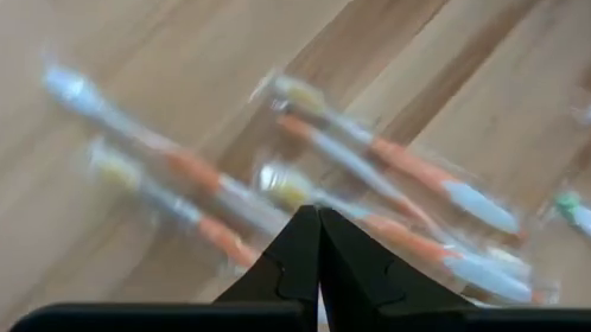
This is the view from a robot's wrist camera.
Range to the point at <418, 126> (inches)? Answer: 9.6 inches.
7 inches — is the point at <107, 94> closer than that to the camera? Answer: no
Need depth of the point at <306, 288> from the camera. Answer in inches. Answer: 2.5 inches from the camera.
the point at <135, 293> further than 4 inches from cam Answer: yes
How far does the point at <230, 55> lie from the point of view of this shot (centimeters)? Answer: Estimated at 22.4 centimeters.
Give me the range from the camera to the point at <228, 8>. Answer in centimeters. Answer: 22.5 centimeters from the camera.
